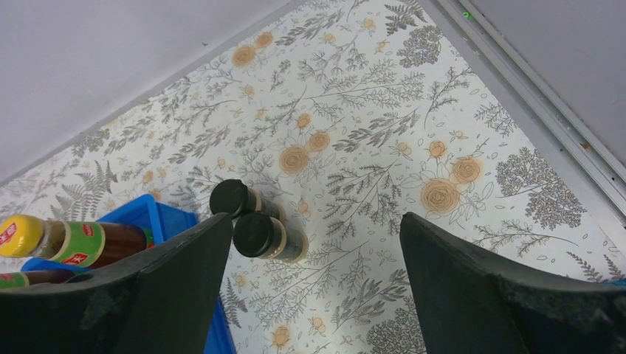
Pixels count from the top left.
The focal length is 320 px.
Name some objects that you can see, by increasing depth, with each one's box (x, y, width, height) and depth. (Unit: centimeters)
bottle with yellow cap: [0, 215, 154, 53]; 27.5 cm
jar with black lid: [233, 212, 76, 51]; 28.1 cm
jar with black lid: [210, 179, 76, 44]; 30.2 cm
blue plastic bin: [21, 195, 214, 159]; 36.0 cm

